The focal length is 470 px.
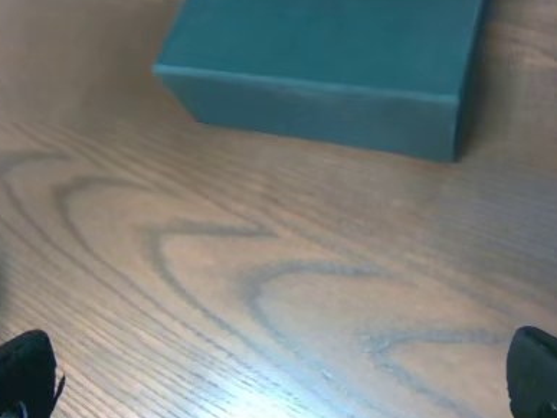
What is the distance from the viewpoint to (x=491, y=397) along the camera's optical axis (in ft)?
0.907

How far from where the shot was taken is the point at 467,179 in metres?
0.319

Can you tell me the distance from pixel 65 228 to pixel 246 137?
0.182 meters

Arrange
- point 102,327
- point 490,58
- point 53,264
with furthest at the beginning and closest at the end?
point 53,264, point 102,327, point 490,58

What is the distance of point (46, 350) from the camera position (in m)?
0.094

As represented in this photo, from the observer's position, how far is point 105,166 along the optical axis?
419 mm

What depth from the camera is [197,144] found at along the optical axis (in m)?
0.396

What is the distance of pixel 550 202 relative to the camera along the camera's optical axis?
29.9cm

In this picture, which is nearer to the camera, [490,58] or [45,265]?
[490,58]

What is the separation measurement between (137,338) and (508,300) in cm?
26.2

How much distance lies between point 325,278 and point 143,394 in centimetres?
15.8

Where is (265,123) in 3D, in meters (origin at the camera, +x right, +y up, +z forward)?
(-0.010, 0.065, 0.354)

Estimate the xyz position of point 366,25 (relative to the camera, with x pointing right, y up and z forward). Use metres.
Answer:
(0.053, 0.110, 0.277)

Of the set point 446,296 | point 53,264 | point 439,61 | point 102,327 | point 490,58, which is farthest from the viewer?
point 53,264

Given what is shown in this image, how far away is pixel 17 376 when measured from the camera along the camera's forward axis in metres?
0.082

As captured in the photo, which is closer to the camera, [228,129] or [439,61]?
[439,61]

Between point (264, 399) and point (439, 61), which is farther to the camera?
point (264, 399)

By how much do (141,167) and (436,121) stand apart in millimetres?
252

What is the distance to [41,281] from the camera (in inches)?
15.77

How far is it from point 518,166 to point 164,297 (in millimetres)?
271

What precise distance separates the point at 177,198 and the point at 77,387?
6.48 inches

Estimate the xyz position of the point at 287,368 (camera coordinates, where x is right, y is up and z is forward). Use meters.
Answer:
(0.006, -0.107, 0.317)

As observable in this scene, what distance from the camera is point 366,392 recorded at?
0.977 ft
